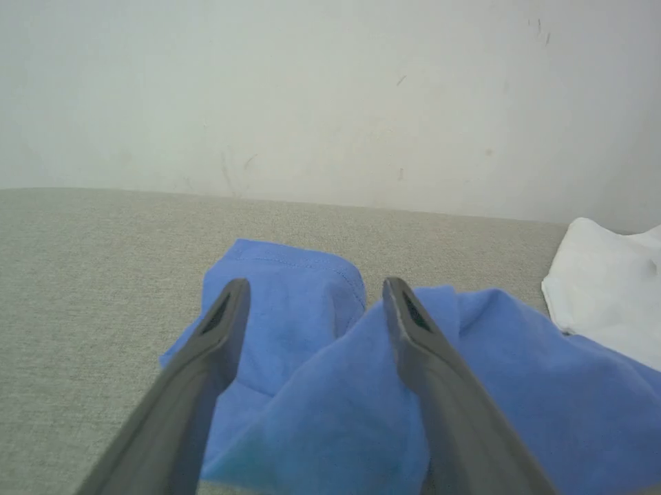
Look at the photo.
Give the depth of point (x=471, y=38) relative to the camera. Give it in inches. Point (x=471, y=38) sits about 16.3 inches away.
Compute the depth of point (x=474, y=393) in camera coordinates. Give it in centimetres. The camera is 6.5 centimetres from point (x=474, y=393).
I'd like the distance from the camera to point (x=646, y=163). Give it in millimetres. 528 millimetres or so.
